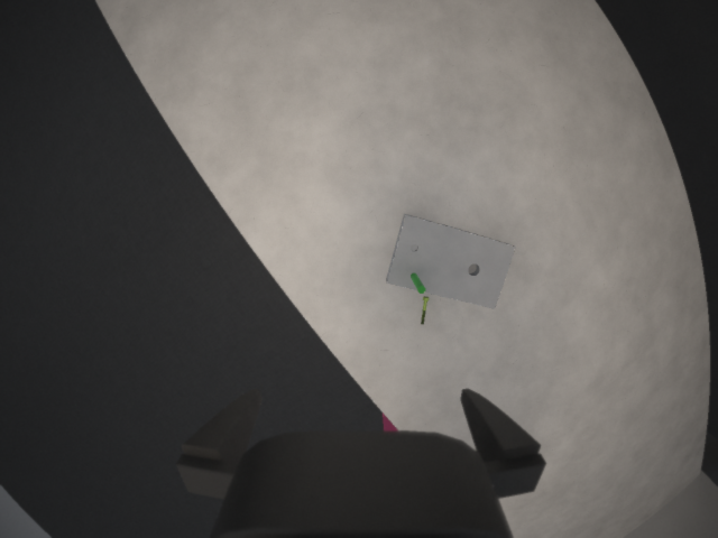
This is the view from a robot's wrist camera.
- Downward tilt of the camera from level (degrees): 76
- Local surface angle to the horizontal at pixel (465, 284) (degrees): 0
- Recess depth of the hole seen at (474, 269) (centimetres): 1
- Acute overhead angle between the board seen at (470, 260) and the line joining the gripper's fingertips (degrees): 14
